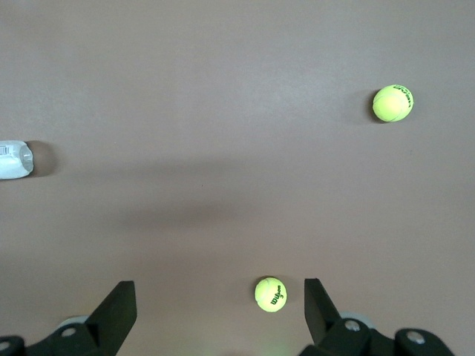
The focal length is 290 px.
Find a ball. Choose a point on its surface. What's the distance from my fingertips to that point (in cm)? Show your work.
Where the fingertips would meet: pixel (220, 283), depth ≈ 16.4 cm
Ball: pixel (393, 103), depth ≈ 50.8 cm
Forward = object depth − fingertip depth = 50.8 − 16.4 = 34.4 cm
Right of the fingertips ≈ 28.6 cm
Down from the fingertips ≈ -19.5 cm
Straight-line distance = √(forward² + right² + down²) = √(34.4² + 28.6² + (-19.5)²) = 48.8 cm
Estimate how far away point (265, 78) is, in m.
0.560
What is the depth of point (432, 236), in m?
0.618
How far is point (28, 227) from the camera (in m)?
0.634
